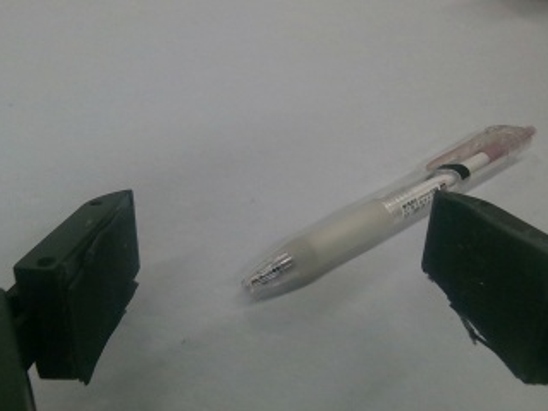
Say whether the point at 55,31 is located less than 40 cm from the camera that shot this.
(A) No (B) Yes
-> (B) Yes
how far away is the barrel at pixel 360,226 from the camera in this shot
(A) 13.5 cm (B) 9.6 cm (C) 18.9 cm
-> (A) 13.5 cm
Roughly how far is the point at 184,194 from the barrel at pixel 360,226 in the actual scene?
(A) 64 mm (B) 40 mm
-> (A) 64 mm
